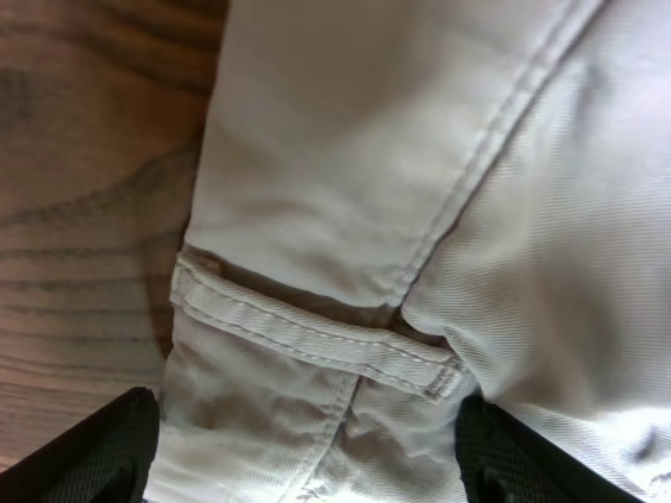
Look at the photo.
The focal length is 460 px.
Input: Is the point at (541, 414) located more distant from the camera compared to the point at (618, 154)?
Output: yes
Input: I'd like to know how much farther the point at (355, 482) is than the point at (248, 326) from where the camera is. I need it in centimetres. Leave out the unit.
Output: 2
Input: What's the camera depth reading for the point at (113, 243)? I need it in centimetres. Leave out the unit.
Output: 8
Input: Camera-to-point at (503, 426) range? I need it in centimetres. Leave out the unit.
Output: 8
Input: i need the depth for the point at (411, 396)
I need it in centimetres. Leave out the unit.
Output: 9
